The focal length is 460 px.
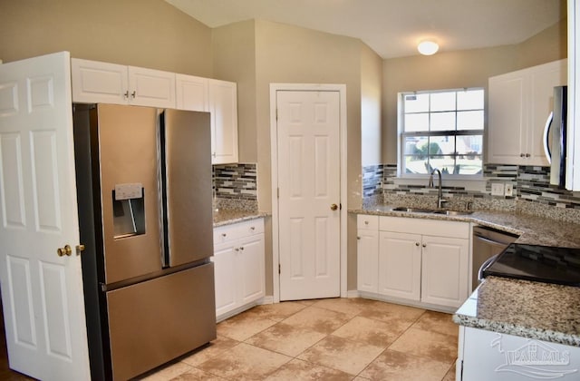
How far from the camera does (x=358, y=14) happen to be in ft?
12.0

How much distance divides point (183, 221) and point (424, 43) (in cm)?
251

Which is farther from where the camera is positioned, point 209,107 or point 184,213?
point 209,107

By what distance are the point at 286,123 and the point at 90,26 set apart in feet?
5.68

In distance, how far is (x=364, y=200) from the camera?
434cm

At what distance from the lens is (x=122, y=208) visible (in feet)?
8.85

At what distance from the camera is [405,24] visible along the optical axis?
3.78m

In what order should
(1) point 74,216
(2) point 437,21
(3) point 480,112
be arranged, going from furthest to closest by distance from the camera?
(3) point 480,112
(2) point 437,21
(1) point 74,216

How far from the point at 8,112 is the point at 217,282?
1864mm

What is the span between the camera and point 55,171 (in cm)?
249

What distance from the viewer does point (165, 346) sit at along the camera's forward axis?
295 cm

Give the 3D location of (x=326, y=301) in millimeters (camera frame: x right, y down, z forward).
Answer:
(338, 1023, 4199)

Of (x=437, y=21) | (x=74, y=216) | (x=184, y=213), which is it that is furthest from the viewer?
(x=437, y=21)

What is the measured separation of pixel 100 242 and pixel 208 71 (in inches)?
86.6

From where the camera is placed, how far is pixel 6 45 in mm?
2953

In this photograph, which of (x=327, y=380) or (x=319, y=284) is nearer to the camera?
(x=327, y=380)

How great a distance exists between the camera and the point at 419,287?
156 inches

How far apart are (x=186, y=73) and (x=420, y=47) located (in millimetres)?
2054

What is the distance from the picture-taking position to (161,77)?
346 cm

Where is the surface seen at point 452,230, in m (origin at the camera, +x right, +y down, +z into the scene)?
(1.34, 0.33, 3.75)

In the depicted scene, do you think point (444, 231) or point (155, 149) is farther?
point (444, 231)

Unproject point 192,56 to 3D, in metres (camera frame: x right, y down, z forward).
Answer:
(-0.87, -1.20, 4.09)

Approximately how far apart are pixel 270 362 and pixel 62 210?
1621 mm
